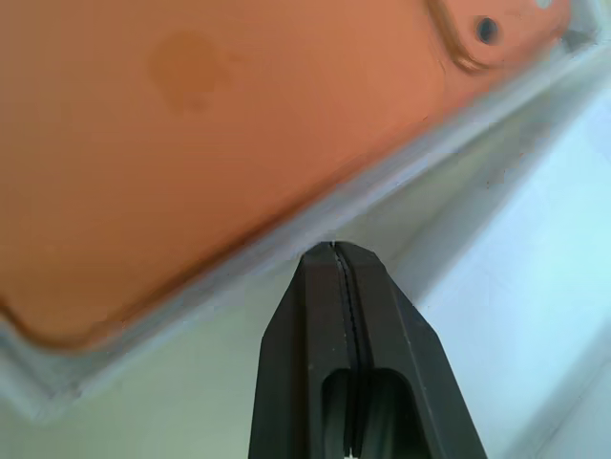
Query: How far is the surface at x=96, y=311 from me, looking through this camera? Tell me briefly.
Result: That's 0.080 meters.
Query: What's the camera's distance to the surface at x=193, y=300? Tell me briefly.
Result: Its depth is about 0.082 meters.
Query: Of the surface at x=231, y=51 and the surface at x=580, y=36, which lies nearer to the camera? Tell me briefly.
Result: The surface at x=231, y=51, by the look of it.
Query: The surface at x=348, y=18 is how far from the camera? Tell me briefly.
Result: Depth: 0.086 meters.
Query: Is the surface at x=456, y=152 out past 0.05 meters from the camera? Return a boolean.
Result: true
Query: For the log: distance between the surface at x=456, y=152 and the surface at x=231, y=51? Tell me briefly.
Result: Around 0.066 meters.
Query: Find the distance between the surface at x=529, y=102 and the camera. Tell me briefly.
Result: Somewhere near 0.101 meters.
